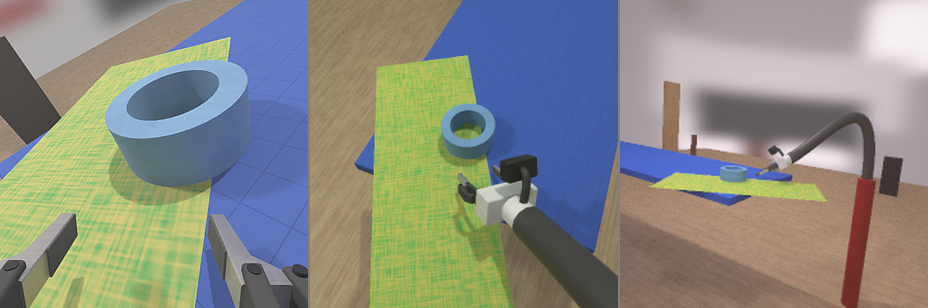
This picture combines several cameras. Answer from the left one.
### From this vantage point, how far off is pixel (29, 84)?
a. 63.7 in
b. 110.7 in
a

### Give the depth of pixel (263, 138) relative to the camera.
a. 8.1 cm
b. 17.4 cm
b

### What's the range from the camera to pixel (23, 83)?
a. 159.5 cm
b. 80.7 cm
a

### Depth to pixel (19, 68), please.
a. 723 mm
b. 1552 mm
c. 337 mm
b

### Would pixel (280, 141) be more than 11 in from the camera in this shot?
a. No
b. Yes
a

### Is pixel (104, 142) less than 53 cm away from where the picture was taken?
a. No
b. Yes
b

